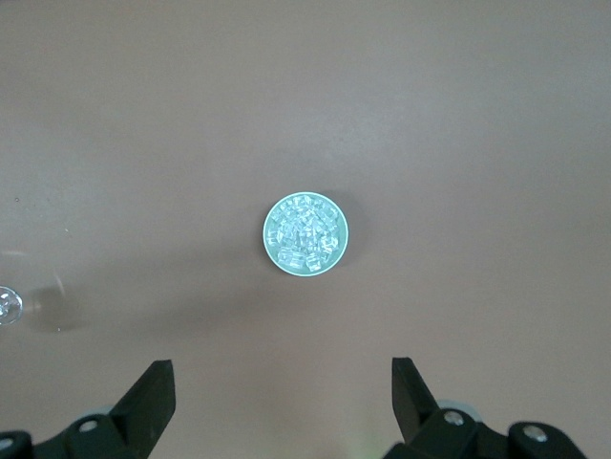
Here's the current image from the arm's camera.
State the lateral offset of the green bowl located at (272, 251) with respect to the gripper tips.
Approximately 1.6 in to the left.
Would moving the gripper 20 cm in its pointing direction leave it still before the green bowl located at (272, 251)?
yes
